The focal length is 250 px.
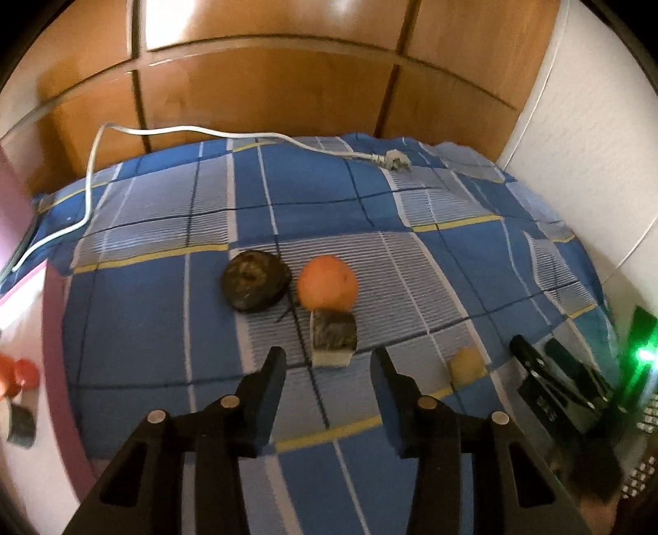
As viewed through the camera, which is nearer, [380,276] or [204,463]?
[204,463]

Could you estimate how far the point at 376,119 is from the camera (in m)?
0.358

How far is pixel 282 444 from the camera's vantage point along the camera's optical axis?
120mm

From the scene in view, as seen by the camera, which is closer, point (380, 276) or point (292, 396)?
point (292, 396)

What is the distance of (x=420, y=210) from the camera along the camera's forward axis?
25.2cm

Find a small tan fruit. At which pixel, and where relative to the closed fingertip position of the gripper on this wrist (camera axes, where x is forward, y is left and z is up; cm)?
(466,364), offset (1.5, -9.5, -1.8)

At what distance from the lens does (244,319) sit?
0.162 m

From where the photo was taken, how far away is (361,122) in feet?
1.171

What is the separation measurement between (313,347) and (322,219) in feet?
0.444

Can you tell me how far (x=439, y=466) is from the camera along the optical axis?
1.77 inches

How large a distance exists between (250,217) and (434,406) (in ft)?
0.682

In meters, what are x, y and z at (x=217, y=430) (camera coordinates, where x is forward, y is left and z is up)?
(0.058, 0.031, -0.040)

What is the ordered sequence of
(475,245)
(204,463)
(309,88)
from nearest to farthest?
(204,463)
(475,245)
(309,88)

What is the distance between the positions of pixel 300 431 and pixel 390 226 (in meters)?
0.199

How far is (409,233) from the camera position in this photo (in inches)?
9.49

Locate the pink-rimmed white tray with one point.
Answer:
(49, 329)

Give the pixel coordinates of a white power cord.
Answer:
(172, 129)

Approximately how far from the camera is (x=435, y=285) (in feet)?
0.679

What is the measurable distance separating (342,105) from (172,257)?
33.4 centimetres

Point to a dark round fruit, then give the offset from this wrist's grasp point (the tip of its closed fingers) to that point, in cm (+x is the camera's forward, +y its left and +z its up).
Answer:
(255, 282), offset (2.5, 4.5, 3.8)

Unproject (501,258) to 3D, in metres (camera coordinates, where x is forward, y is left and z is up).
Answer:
(0.246, -0.207, 0.033)
